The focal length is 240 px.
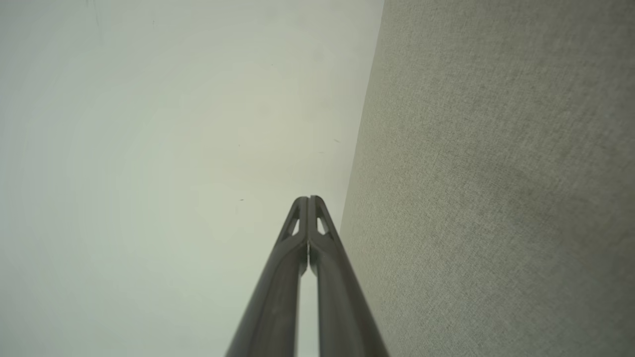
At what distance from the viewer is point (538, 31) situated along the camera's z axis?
0.414 feet

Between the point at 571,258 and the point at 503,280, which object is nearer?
the point at 571,258

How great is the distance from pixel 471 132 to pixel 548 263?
96 millimetres

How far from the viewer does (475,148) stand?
16.8 cm

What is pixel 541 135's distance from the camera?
0.126 metres

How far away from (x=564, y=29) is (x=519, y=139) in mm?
56

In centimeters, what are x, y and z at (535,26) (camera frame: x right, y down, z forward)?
(12.2, -9.5, 12.8)

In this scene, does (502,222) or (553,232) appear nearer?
(553,232)

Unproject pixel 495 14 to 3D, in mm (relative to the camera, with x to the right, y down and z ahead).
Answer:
(118, -120, 152)

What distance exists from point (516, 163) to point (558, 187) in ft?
0.087

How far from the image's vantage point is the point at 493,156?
6.07 inches

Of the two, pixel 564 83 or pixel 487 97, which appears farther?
pixel 487 97

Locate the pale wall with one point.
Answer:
(174, 148)

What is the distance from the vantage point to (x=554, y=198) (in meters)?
0.119

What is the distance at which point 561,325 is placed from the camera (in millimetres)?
115

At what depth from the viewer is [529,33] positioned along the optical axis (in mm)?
131

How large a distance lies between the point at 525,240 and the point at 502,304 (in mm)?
44

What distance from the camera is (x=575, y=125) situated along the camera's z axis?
0.110 metres
